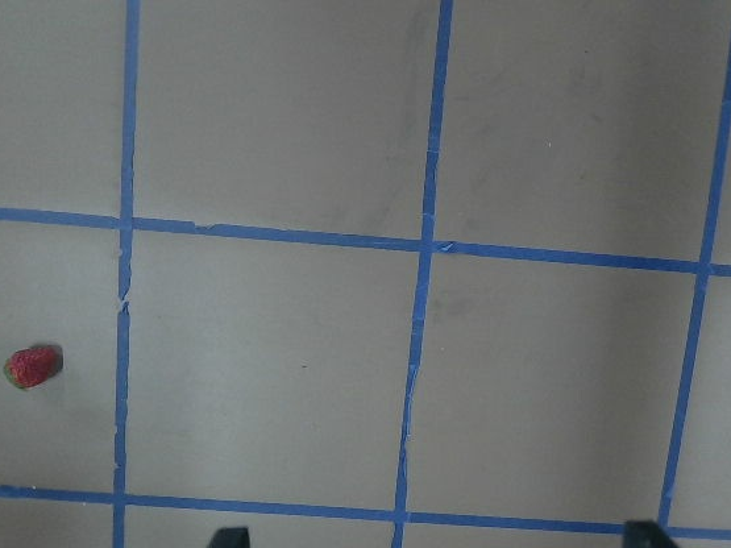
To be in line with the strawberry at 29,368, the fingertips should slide 0.30 m left.
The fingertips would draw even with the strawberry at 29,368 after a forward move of 0.32 m.
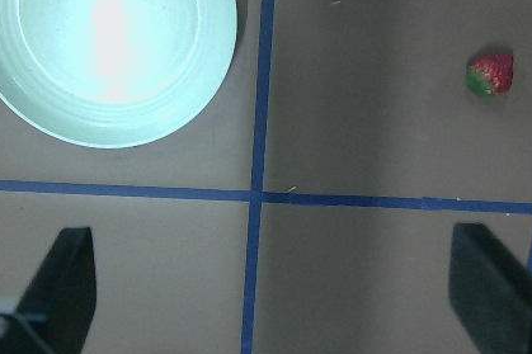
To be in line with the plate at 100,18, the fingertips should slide 0.11 m left.
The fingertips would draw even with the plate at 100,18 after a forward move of 0.30 m.
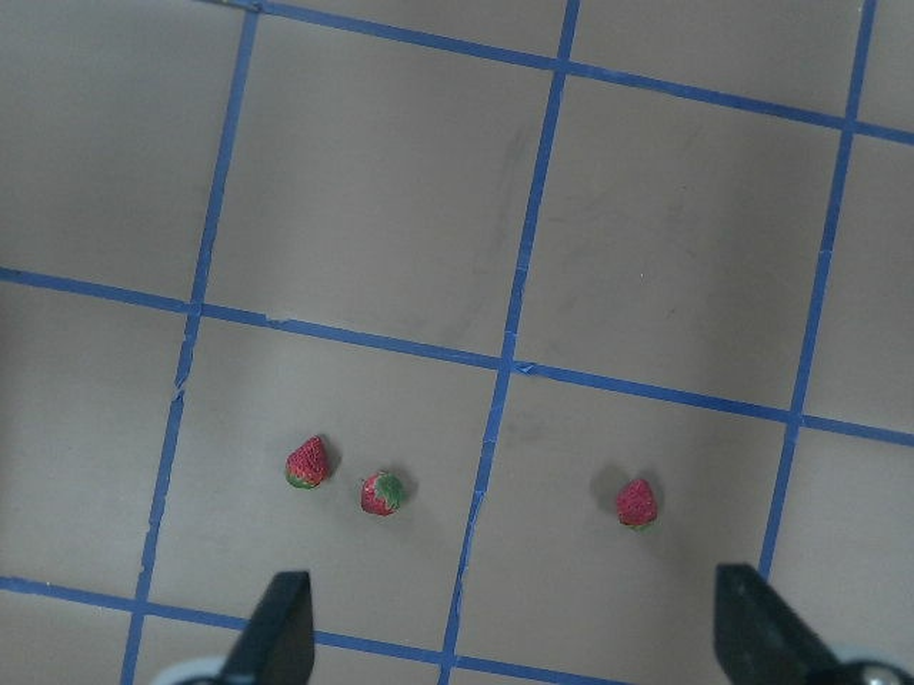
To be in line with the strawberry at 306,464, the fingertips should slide 0.13 m left.
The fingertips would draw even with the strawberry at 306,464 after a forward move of 0.33 m.
